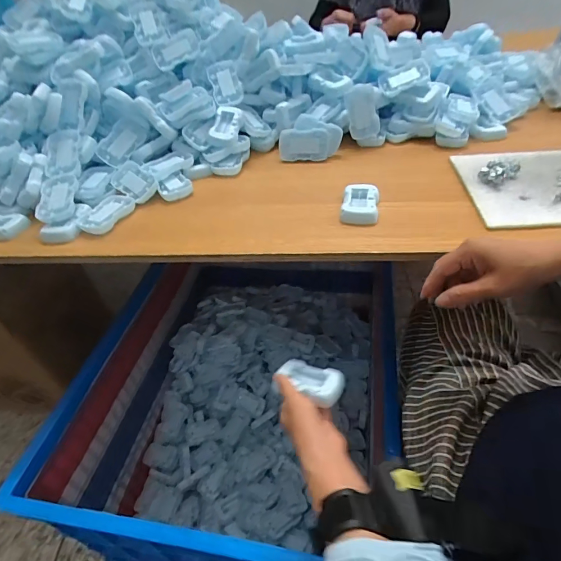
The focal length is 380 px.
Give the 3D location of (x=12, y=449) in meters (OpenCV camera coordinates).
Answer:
(-0.749, 0.474, 1.049)

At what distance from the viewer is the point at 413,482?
32.3 centimetres

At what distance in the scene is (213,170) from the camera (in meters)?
0.666

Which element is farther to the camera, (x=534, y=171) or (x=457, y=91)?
(x=457, y=91)

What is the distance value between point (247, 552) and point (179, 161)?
60.8 cm

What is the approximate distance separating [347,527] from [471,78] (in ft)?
2.703

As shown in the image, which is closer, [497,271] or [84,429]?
[497,271]

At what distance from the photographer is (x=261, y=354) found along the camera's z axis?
1.013 metres

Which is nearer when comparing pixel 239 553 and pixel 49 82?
pixel 239 553

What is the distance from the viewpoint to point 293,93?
0.744 m

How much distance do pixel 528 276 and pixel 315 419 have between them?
0.253 m

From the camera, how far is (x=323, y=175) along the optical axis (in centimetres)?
63.8

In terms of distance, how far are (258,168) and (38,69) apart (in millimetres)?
433

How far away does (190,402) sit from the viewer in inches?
40.34

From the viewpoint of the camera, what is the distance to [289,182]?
62.9cm

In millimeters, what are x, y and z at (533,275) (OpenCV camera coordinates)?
(233, -4, 345)

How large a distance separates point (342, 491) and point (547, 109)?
32.27 inches

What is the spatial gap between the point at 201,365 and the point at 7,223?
57.2 centimetres

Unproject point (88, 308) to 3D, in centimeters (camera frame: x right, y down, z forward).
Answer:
(-54.2, 7.8, 105.9)

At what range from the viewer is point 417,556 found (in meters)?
0.273

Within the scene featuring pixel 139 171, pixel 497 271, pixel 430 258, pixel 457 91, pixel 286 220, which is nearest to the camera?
pixel 497 271

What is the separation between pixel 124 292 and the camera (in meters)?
1.127

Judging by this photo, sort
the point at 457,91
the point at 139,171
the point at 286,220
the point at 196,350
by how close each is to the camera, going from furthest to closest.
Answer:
the point at 196,350 > the point at 457,91 > the point at 139,171 > the point at 286,220
